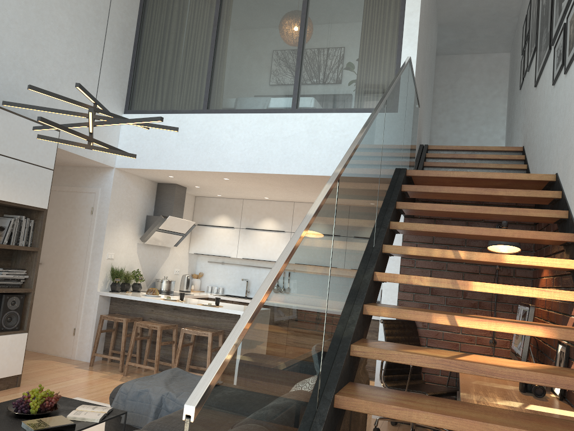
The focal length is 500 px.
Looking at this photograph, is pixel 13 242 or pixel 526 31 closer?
pixel 13 242

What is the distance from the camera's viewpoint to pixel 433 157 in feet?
19.8

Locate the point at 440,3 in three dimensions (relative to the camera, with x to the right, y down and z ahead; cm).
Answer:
(233, -323, 756)

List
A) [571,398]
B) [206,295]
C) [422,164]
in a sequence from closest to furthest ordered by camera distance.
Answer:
1. [571,398]
2. [422,164]
3. [206,295]

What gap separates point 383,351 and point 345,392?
276 mm

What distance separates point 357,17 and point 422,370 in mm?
3824

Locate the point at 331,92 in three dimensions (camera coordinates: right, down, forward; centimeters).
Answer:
(50, -136, 553)

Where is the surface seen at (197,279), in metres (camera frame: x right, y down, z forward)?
(-1.47, 1.06, 8.19)

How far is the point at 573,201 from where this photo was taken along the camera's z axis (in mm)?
3125

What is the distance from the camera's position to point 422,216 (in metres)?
4.99

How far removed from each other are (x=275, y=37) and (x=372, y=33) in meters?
1.14

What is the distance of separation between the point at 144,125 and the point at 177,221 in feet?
12.7

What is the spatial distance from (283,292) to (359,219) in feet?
3.71

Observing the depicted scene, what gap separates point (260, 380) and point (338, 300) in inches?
35.1

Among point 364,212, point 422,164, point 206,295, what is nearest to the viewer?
point 364,212

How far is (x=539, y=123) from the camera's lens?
4777mm

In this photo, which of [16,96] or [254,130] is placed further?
[254,130]

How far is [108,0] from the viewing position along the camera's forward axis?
597 centimetres

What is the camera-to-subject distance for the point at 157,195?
23.5 feet

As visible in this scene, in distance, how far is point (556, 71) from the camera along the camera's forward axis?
3967 mm

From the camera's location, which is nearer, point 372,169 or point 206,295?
point 372,169

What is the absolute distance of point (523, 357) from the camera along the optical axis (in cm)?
358

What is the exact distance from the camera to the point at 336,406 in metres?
2.01
